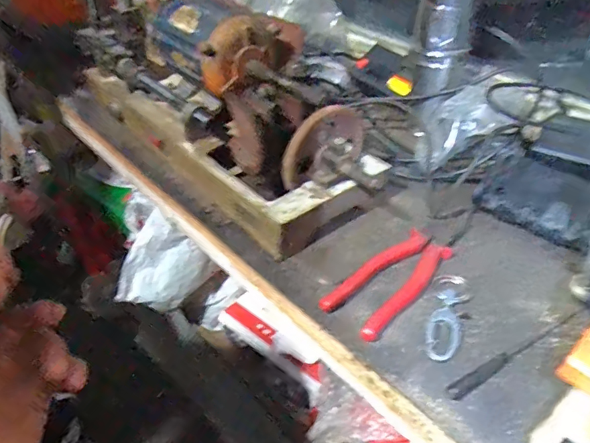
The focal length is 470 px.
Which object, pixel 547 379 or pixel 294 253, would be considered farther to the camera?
pixel 294 253

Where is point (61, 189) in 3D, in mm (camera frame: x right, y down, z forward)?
(-410, -57, 822)

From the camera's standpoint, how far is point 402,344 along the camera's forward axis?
1.180 feet

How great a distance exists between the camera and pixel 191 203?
49.1cm

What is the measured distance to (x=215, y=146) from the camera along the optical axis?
483 millimetres

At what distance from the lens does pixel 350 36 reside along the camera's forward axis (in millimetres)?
705

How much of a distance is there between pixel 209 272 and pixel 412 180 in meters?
0.370

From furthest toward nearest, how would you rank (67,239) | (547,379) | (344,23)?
(67,239) > (344,23) > (547,379)

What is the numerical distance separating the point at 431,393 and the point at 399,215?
0.613 feet

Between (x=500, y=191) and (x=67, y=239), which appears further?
(x=67, y=239)

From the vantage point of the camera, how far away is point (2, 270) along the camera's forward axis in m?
0.301

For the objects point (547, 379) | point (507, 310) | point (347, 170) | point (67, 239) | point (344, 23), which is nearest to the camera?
point (547, 379)

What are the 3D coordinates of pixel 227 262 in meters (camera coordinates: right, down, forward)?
(-0.070, 0.043, 0.480)

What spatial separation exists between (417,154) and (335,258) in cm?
17.9

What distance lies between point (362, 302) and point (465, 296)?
0.295ft

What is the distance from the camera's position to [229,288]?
78.8 cm

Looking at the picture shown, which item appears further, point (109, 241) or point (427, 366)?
point (109, 241)

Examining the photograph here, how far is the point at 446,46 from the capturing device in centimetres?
51.4

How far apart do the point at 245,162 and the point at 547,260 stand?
290mm

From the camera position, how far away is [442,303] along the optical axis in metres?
0.382

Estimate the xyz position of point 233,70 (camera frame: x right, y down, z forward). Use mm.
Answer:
(-60, -147, 455)

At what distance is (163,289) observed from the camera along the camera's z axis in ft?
2.261

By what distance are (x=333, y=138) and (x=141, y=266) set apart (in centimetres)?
37.8
